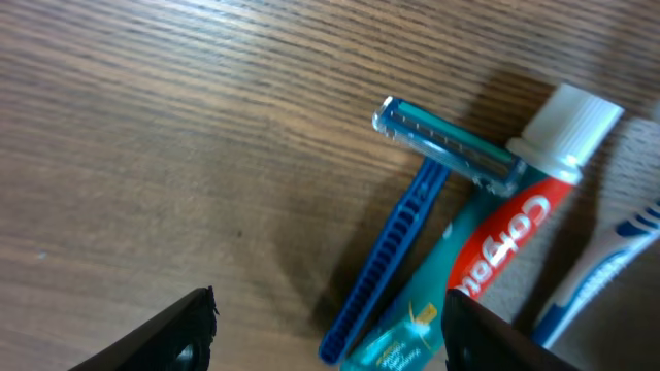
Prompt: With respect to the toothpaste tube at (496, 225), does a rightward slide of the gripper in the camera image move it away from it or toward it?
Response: Toward it.

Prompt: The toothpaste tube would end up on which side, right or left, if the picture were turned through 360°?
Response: Right.

